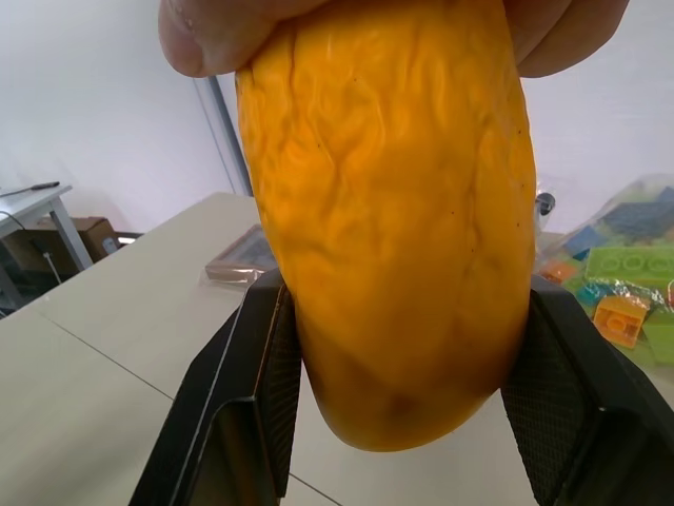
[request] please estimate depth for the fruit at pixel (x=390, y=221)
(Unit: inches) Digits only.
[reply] 2.3
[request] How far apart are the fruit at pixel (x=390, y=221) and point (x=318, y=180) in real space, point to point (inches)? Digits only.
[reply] 0.5
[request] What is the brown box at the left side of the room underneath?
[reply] The brown box is under the small white table.
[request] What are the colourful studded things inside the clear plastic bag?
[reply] Toy building blocks
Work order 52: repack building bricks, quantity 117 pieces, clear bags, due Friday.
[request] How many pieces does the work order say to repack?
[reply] 117 pieces
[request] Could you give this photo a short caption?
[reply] Wrinkled fruit held above a table
